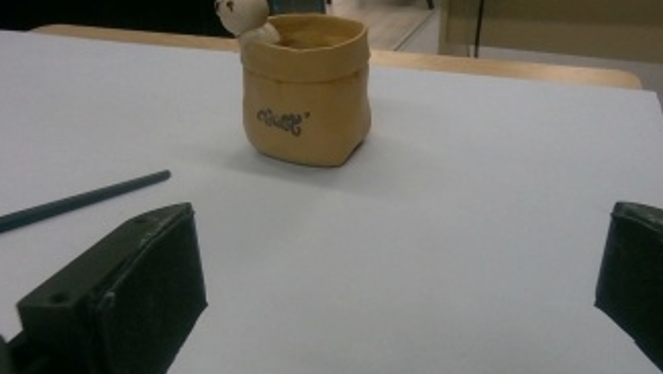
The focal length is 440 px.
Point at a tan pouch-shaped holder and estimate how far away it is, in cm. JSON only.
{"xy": [307, 117], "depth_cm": 26.7}
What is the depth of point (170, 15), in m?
1.349
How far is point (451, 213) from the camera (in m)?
0.248
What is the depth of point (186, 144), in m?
0.324
